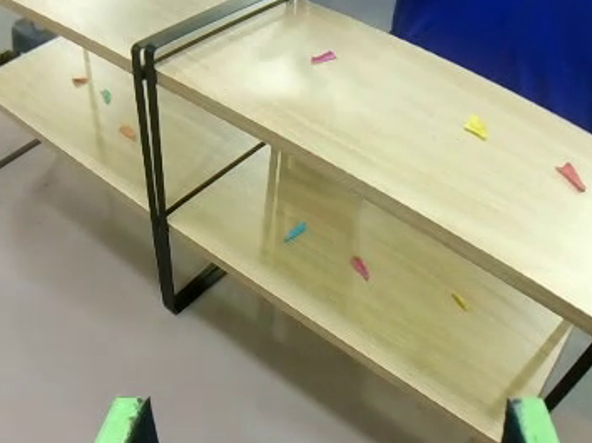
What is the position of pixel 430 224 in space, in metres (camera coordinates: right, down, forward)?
(0.088, 0.002, 0.390)

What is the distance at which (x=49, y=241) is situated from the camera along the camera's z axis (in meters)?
0.78

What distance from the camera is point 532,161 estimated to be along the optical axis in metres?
0.45

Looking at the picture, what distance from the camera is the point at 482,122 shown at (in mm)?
471

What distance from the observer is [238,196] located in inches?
25.42

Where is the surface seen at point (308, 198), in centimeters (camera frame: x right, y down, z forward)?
(1.3, -2.5, 65.4)

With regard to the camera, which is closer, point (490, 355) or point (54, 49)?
point (490, 355)

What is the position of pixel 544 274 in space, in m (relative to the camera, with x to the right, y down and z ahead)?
(0.159, 0.033, 0.364)

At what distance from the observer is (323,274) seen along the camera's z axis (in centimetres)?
57.7

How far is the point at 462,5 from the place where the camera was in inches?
27.18

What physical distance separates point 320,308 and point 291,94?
19.7 cm

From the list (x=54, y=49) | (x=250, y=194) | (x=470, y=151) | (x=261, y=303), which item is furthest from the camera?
(x=54, y=49)

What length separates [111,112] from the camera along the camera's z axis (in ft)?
2.40

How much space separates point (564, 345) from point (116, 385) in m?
0.48

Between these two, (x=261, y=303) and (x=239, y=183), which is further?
(x=261, y=303)

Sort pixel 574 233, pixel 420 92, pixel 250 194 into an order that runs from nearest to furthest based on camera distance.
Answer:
pixel 574 233, pixel 420 92, pixel 250 194

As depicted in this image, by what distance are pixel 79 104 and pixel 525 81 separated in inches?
22.01

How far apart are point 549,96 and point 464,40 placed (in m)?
0.13

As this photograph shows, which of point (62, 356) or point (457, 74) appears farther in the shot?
point (62, 356)

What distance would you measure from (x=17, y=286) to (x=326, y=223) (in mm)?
414

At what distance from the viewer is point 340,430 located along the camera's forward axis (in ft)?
2.08

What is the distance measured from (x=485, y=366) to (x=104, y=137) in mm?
498

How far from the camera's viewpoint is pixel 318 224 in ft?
2.05
